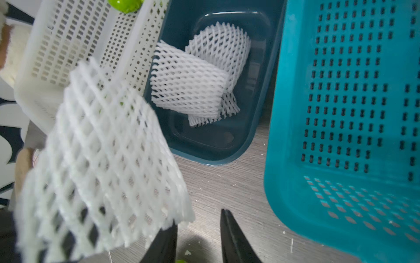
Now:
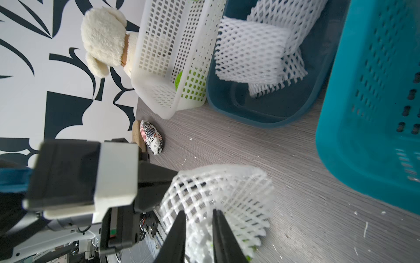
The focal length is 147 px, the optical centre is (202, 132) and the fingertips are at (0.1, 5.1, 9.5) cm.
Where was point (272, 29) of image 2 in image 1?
[213, 68]
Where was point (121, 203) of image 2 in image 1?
out of view
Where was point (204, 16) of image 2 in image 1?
[137, 33]
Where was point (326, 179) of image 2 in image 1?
[260, 205]
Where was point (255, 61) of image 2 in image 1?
[198, 96]
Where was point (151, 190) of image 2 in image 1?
out of view
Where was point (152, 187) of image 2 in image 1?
out of view
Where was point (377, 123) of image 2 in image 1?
[291, 155]
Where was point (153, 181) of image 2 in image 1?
out of view
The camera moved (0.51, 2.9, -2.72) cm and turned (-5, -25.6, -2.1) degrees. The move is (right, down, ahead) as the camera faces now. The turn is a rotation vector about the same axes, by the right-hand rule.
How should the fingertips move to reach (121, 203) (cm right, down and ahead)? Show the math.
Same point in image 1: out of view, so can't triangulate
Depth by eye ≈ 7.9 cm
Right of the camera ≈ -4.4 cm
Down from the camera ≈ 3.6 cm
From the fingertips = (right, down, depth) − fingertips = (-4.4, 3.6, 7.9) − (0.1, 5.1, 9.5) = (-4.5, -1.5, -1.6) cm
Between the fingers? no
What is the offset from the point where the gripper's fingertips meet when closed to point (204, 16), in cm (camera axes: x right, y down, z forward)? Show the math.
Same point in image 1: (137, 33)
Lens distortion: small
Without the rotation = (137, 33) rotated by (5, 25.6, 2.1) degrees = (209, 22)
Parallax in y = 22 − 16 = 6 px, too small to triangulate
Depth by eye ≈ 21.1 cm
Right of the camera ≈ 0.2 cm
Down from the camera ≈ -15.5 cm
From the fingertips = (right, down, depth) − fingertips = (0.2, -15.5, 21.1) − (0.1, 5.1, 9.5) = (0.1, -20.6, 11.6) cm
Between the fingers? no
